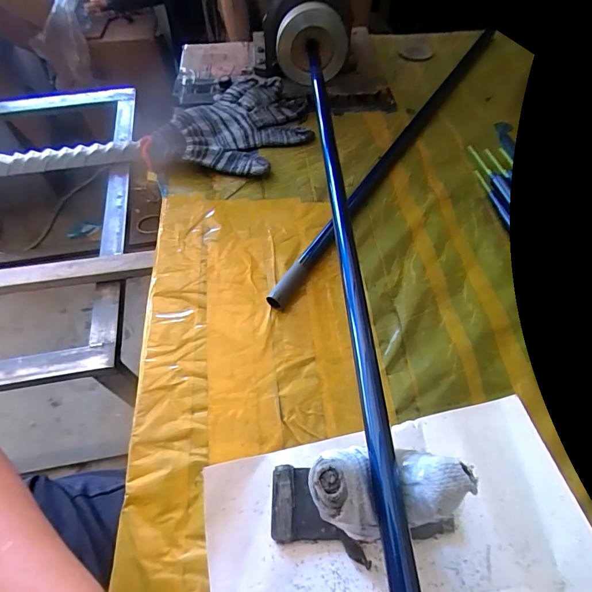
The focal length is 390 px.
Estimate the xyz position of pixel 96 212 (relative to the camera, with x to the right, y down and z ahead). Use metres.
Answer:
(-0.678, -0.283, 1.314)

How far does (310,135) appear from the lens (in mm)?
418

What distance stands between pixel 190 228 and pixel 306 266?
0.117 metres

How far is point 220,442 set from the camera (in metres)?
0.262

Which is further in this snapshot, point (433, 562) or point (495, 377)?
point (495, 377)

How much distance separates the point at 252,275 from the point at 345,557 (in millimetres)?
211

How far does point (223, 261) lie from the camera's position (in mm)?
337

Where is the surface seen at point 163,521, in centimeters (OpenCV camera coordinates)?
(-8.2, 14.0, 23.9)

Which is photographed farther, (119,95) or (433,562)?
(119,95)

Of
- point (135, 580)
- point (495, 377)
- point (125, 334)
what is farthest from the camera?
point (125, 334)

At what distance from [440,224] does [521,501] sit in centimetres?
22.7

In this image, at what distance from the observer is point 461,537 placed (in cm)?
23.2

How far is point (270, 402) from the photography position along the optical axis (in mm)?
274

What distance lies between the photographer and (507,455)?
25.6 centimetres

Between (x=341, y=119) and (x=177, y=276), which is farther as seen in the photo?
(x=341, y=119)

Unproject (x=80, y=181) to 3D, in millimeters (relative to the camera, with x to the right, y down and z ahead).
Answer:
(-736, -389, 1315)

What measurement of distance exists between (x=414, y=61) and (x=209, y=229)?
374 millimetres

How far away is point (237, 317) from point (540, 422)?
232mm

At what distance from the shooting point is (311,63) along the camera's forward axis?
0.416m

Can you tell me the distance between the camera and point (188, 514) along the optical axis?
0.241m

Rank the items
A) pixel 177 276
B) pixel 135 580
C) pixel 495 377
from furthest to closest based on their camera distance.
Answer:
pixel 177 276
pixel 495 377
pixel 135 580

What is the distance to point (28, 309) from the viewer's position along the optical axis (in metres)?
1.120

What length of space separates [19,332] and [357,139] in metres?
1.122
